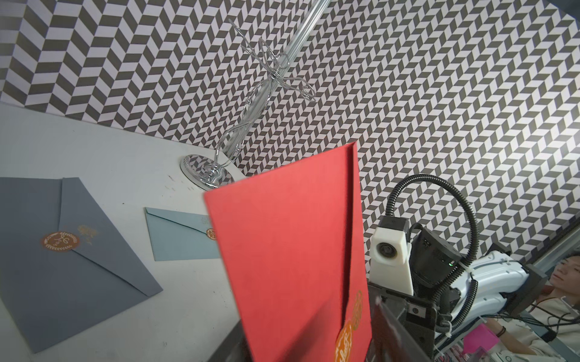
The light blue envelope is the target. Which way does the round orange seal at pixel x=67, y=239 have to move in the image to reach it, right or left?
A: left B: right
B

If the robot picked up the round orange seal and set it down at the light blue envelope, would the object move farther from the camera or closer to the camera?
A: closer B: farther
B

